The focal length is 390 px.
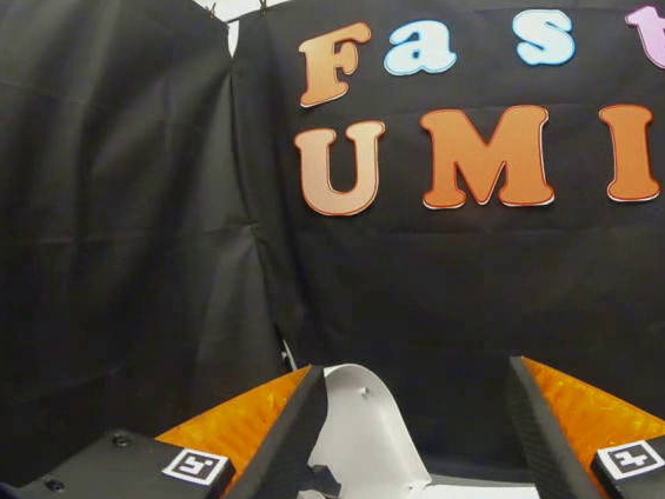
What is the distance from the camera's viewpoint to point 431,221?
43.16 inches

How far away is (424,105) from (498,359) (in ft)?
3.026

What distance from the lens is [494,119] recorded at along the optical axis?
969mm

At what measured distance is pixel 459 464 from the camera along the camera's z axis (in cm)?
116.2

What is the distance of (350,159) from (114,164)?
0.744 metres

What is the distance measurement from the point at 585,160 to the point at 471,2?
0.709m

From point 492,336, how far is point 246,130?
1168 millimetres

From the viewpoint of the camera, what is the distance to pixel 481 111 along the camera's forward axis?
0.983 m

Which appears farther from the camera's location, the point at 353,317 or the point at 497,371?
the point at 353,317

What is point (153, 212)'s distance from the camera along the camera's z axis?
111.8 centimetres

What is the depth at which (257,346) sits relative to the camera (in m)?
1.336

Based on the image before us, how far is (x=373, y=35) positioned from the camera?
1116mm

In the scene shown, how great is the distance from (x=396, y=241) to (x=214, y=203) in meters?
0.648

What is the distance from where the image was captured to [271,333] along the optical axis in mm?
1364

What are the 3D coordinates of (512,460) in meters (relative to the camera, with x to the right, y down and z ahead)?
(0.565, 0.882, 1.059)

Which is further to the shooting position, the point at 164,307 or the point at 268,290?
the point at 268,290

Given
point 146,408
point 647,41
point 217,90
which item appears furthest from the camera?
point 217,90

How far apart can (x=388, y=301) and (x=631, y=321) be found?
75.2 cm

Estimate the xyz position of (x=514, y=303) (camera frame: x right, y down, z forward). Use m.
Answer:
(0.513, 0.187, 1.009)

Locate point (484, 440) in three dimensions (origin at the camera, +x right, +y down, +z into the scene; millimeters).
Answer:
(470, 775, 1104)

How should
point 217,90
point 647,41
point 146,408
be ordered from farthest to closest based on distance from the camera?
point 217,90
point 146,408
point 647,41

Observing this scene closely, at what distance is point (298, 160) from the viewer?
1303 millimetres

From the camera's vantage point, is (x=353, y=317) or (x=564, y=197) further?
(x=353, y=317)
